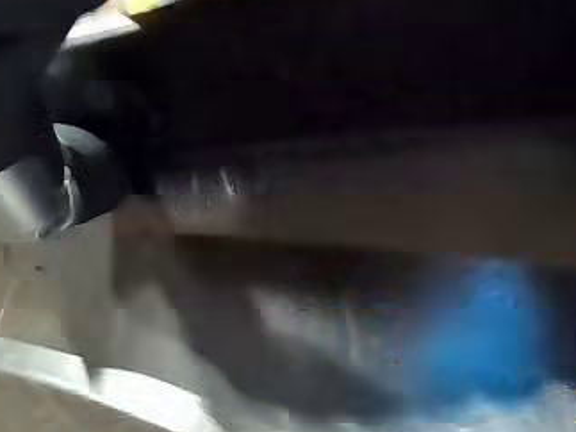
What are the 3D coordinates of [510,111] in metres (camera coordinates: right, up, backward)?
(0.046, 0.021, -0.117)

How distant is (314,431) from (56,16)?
0.312 ft

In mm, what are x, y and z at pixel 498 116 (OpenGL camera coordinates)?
(43, 20, -117)

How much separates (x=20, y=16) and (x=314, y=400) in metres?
0.093

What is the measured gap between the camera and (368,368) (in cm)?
11.3

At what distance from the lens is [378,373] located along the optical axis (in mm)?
112

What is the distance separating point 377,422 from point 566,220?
0.170 feet

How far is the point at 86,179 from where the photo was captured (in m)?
0.117

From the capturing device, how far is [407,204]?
0.380ft

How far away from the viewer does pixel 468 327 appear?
106 mm

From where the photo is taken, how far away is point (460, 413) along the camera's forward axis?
103 mm

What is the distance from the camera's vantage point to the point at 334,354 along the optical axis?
0.385 ft

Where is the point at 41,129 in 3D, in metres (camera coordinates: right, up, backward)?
(-0.042, 0.015, -0.094)

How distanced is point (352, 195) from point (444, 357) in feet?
0.119

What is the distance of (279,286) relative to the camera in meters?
0.122

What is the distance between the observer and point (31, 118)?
3.40 inches
